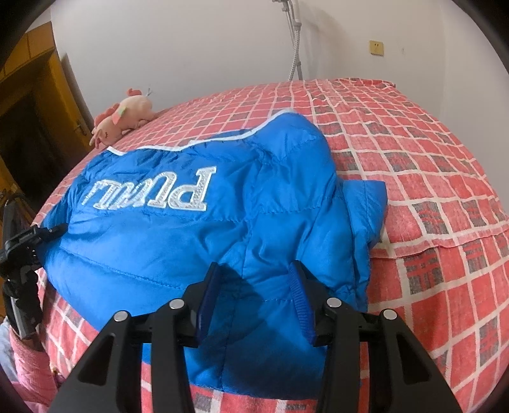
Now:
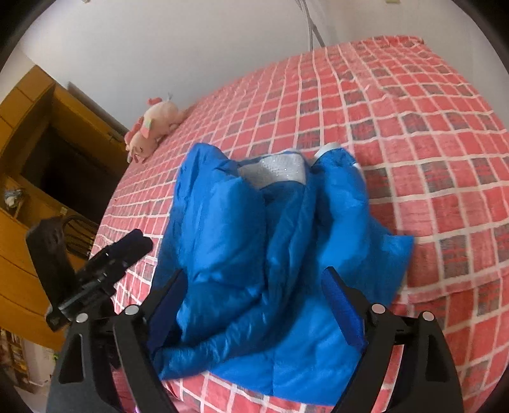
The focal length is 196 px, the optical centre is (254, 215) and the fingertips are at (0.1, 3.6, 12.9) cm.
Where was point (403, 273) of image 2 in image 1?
[382, 227]
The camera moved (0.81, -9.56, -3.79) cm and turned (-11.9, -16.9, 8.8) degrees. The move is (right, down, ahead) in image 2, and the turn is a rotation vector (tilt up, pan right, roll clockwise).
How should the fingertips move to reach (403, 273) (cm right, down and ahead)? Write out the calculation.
Match in image 1: (382, 227)
Lens distortion: too large to triangulate
Depth by eye ≈ 13.4 cm
Right of the camera ≈ 13.6 cm
Down from the camera ≈ 5.3 cm
Offset = (right, down, depth) - fingertips = (13.6, 5.3, 13.4) - (0.1, 3.6, 12.9) = (13.5, 1.7, 0.5) cm
If I closed now, would that point be between the fingertips? no
